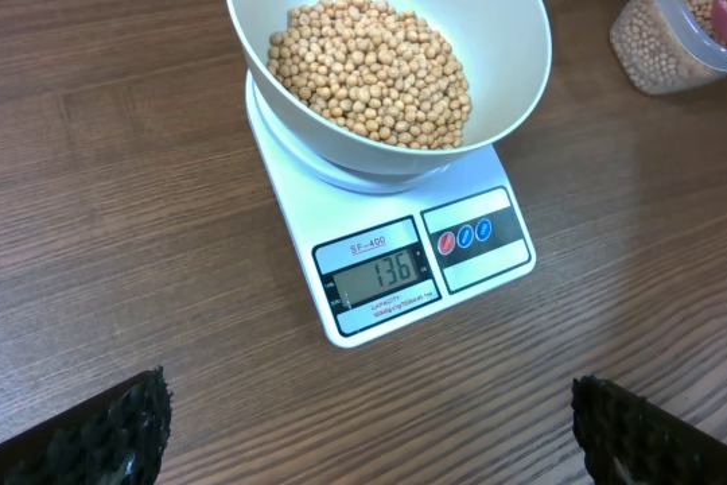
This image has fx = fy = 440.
- Report the longest visible dimension of the display. (in millimeters) A rough figure will do. Leave out the unit.
= 49
- Measure the width of the display from the image. (in millimeters) A rough figure will do. Leave out the unit.
= 19
- camera to the bowl at (496, 31) distance pls
(in millimeters) A rough figure will do. Leave out the unit.
= 263
